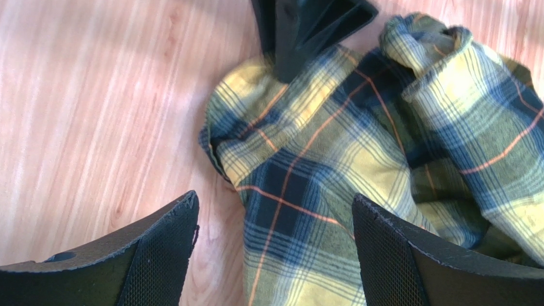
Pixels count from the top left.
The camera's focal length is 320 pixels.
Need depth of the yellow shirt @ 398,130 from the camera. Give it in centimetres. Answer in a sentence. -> It's 27.1 cm away.
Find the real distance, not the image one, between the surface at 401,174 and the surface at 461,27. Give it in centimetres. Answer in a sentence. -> I get 12.9 cm.
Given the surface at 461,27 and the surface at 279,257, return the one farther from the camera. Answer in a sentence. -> The surface at 461,27 is further.
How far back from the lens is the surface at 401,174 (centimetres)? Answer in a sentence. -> Its depth is about 23.6 cm.
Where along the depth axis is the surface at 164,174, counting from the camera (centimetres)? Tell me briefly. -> About 22.6 cm from the camera.
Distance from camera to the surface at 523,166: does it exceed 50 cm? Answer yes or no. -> no
